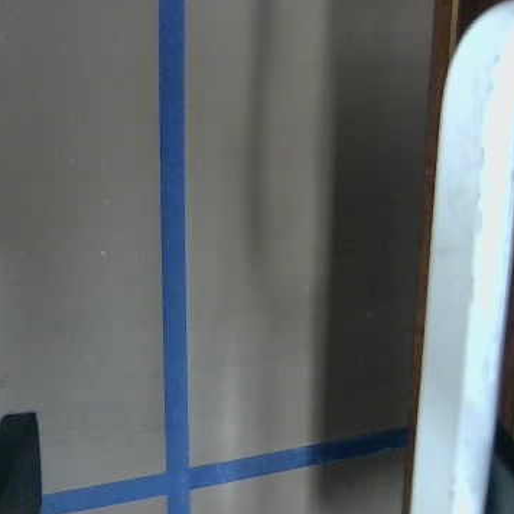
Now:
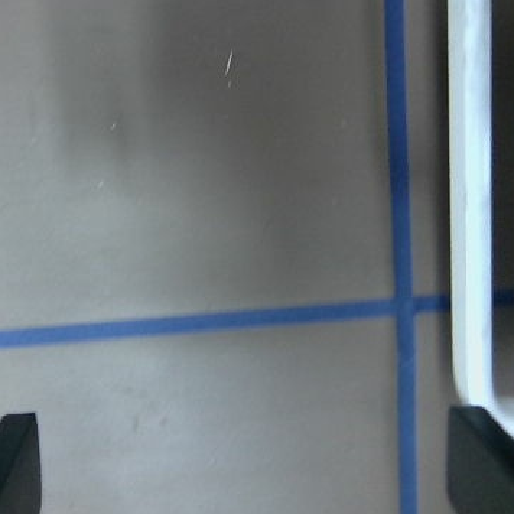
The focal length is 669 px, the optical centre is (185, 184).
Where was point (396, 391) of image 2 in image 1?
out of view
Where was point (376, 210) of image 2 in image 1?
[144, 364]
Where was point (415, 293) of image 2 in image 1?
[191, 467]
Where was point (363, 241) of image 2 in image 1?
[126, 405]
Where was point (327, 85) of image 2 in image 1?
[81, 204]
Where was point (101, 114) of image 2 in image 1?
out of view
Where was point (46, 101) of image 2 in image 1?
out of view
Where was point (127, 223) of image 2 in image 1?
out of view
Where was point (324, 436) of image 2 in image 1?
out of view
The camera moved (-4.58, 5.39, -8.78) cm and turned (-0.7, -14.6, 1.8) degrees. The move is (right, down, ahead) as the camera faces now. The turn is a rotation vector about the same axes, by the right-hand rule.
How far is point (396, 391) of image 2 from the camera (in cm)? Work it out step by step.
Same point in image 1: out of view, so can't triangulate
Depth by eye ≈ 36.6 cm
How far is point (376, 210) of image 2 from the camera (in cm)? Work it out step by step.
Same point in image 1: (144, 364)
Lens distortion: small
Without the rotation = (144, 364) rotated by (0.7, 14.6, -1.8) degrees = (322, 357)
Parallax in y = 357 − 210 = 147 px
Pixels from centre = 357 − 184 = 173 px
Depth = (focal length × move down − pixels from centre × move ahead) / parallax = (669 × 5.39 − 173 × (-8.78)) / 147 = (3605.91 − (-1518.94)) / 147 = 5124.85 / 147 = 34.9 cm
